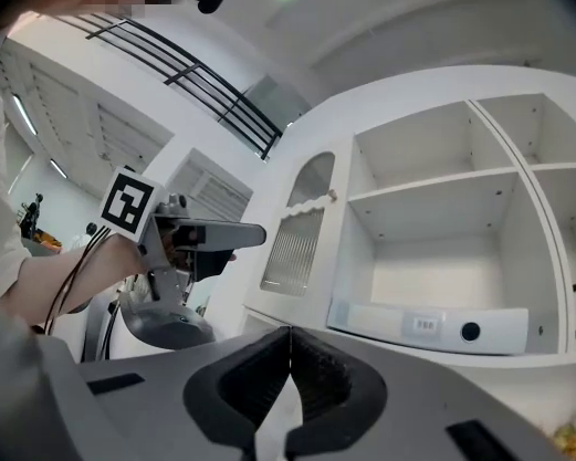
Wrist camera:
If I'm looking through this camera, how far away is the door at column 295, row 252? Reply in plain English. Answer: 44.4 centimetres.
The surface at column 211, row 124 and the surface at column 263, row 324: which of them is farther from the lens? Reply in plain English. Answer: The surface at column 211, row 124 is further.
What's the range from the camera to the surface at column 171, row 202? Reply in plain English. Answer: I'd say 17.0 centimetres.
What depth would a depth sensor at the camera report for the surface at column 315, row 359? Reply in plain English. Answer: Its depth is about 7.2 centimetres.
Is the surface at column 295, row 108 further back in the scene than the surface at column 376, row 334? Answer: yes
